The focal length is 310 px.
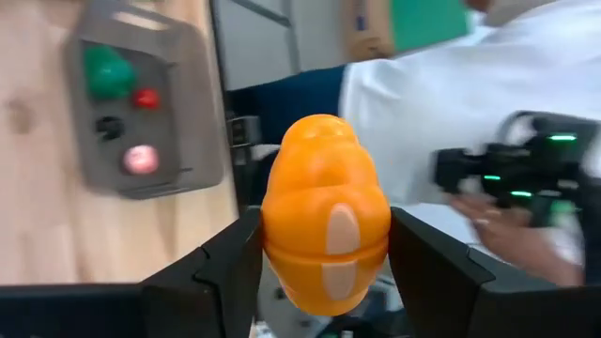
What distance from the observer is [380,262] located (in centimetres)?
9.7

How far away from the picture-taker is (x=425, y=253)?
0.08m

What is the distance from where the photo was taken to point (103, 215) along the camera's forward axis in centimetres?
34.0

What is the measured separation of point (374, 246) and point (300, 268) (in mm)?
23

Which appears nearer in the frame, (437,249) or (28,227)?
(437,249)

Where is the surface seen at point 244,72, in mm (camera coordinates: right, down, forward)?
(-340, -585, 1791)

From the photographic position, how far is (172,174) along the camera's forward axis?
1.356ft

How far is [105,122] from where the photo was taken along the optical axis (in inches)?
13.74

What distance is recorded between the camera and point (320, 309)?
0.325 ft

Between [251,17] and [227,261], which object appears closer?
[227,261]

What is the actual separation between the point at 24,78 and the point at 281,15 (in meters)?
2.19

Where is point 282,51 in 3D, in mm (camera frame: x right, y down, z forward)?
(-143, -859, 2160)

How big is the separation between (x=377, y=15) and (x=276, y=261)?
101.22 inches

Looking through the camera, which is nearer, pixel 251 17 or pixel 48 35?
pixel 48 35

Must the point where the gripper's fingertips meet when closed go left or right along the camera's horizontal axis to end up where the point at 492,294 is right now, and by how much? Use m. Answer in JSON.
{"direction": "right", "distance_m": 0.025}

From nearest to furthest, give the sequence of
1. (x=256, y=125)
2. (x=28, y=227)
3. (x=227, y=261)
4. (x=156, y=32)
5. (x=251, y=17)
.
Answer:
(x=227, y=261) → (x=28, y=227) → (x=156, y=32) → (x=256, y=125) → (x=251, y=17)

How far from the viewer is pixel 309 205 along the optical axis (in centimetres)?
8.8

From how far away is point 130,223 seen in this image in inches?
14.34

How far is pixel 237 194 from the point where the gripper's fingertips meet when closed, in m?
0.42

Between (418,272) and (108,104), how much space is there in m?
0.39

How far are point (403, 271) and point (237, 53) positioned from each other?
6.144 feet

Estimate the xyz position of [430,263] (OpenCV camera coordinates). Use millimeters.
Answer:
(32, 23, 76)

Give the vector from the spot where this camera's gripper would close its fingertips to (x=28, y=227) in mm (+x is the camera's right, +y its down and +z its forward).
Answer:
(-271, 34, 177)

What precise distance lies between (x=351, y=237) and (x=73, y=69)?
0.38m

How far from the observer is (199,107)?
0.46 metres

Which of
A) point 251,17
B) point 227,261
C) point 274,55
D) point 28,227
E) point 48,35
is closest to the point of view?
point 227,261

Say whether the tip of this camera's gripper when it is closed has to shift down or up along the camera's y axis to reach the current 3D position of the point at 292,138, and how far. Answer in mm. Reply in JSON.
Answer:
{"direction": "up", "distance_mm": 31}
